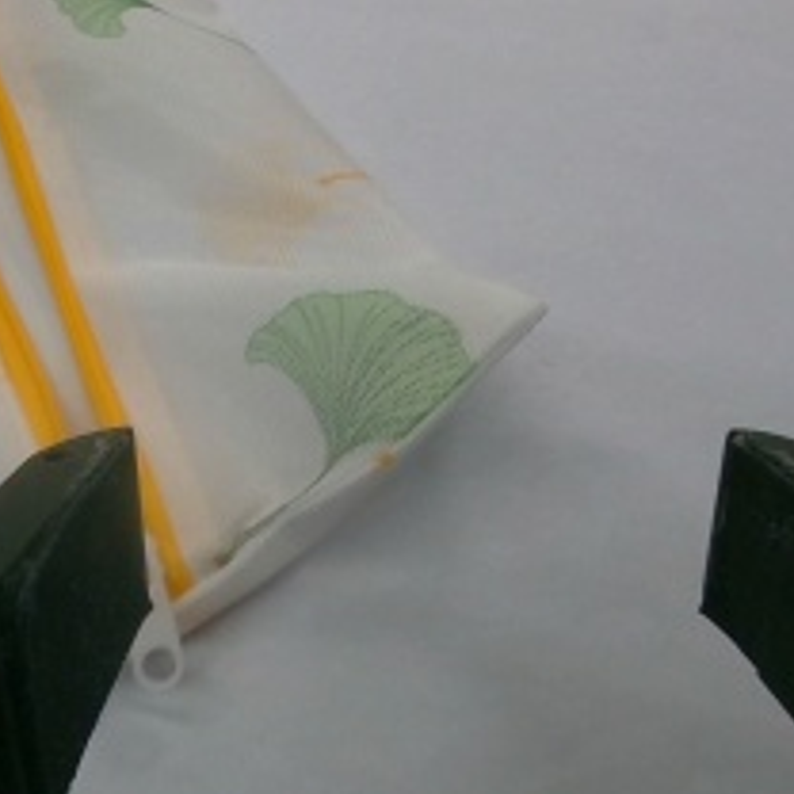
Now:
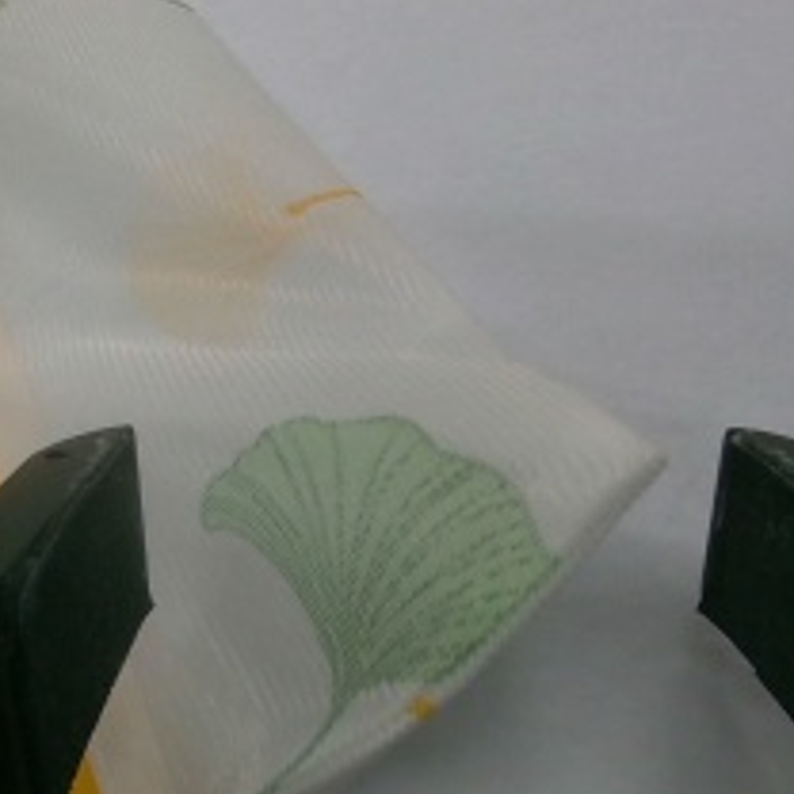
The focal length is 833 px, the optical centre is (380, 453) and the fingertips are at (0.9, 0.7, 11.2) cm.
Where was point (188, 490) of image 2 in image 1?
[236, 351]
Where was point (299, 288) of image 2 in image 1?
[323, 235]
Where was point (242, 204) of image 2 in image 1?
[284, 177]
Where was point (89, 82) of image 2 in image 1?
[181, 91]
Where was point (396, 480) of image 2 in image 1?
[378, 323]
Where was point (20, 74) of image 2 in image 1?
[131, 81]
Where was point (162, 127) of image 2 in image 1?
[232, 126]
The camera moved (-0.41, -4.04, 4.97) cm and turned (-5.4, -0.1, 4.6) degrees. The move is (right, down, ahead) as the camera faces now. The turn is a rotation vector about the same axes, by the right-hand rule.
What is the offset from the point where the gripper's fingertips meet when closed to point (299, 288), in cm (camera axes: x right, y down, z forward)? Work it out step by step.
In image 1: (323, 235)
Lens distortion: small
With the camera's turn undone = (323, 235) rotated by (5.4, 0.1, -4.6) degrees = (302, 154)
Shift in y = 154 - 288 = -134 px
Pixels from centre = 154 - 453 = -299 px
Depth = (focal length × move down - pixels from centre × move ahead) / shift = (833 × (-4.04) - (-299) × 4.97) / (-134) = (-3365.32 - (-1486.03)) / (-134) = -1879.29 / (-134) = 14.0 cm
Right of the camera = (x - centre x) × depth / focal length = (299 - 380) × 14.0 / 833 = -1.4 cm
Down from the camera = (y - centre y) × depth / focal length = (288 - 453) × 14.0 / 833 = -2.8 cm
From the fingertips = (right, down, depth) - fingertips = (-1.4, -2.8, 14.0) - (0.9, 0.7, 11.2) = (-2.3, -3.5, 2.8) cm
Would closing now pinch that exact spot? no
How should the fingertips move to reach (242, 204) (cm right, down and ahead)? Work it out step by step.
In image 1: (284, 177)
Lens distortion: small
With the camera's turn undone = (284, 177) rotated by (5.4, 0.1, -4.6) degrees = (256, 96)
Shift in y = 96 - 204 = -108 px
Pixels from centre = 96 - 453 = -357 px
Depth = (focal length × move down - pixels from centre × move ahead) / shift = (833 × (-4.04) - (-357) × 4.97) / (-108) = (-3365.32 - (-1774.29)) / (-108) = -1591.03 / (-108) = 14.7 cm
Right of the camera = (x - centre x) × depth / focal length = (242 - 380) × 14.7 / 833 = -2.4 cm
Down from the camera = (y - centre y) × depth / focal length = (204 - 453) × 14.7 / 833 = -4.4 cm
From the fingertips = (right, down, depth) - fingertips = (-2.4, -4.4, 14.7) - (0.9, 0.7, 11.2) = (-3.3, -5.1, 3.5) cm
Would closing now pinch that exact spot? no
